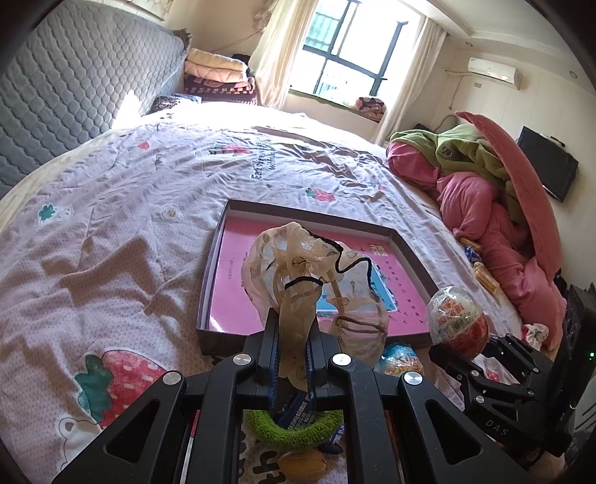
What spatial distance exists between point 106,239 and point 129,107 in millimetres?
904

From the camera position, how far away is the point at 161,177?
0.357 meters

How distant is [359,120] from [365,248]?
9.550 feet

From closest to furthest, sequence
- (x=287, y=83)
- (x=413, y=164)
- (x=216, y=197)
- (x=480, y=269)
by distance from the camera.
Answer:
(x=216, y=197)
(x=480, y=269)
(x=413, y=164)
(x=287, y=83)

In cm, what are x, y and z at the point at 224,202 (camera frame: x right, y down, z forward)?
(-11.8, -8.9, 36.8)

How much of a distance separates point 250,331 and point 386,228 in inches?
12.29

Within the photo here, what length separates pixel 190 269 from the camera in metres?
0.239

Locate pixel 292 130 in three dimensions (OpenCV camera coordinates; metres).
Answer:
(-0.007, -0.579, 0.952)

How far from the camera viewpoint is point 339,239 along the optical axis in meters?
0.376

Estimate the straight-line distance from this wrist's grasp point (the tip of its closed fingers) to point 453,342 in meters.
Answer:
0.134

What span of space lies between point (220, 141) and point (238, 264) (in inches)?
18.72

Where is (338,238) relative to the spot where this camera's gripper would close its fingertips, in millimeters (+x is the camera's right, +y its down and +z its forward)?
(73, -62, 246)

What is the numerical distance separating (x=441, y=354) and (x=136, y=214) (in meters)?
0.392

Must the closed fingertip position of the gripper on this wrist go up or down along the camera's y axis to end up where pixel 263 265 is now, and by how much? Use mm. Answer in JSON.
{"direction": "up", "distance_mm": 30}

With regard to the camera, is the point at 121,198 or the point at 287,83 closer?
the point at 121,198

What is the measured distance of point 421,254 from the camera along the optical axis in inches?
16.66

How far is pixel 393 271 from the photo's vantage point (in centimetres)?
34.4

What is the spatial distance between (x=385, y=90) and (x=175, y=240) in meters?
3.657

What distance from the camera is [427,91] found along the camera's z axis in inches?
88.72

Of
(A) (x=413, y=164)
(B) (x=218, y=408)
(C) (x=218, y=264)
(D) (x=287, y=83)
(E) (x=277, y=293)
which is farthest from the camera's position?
(D) (x=287, y=83)

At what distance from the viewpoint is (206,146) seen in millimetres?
523

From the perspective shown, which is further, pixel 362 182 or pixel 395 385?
pixel 362 182

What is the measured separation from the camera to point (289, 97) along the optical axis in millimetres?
2297

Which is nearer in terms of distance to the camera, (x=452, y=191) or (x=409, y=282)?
(x=409, y=282)

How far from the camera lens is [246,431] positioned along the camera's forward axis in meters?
0.133

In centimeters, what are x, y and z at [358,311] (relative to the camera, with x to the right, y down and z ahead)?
(3.8, 3.3, 13.0)

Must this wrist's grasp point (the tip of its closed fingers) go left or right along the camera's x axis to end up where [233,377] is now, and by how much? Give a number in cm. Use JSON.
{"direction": "left", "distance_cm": 1.9}
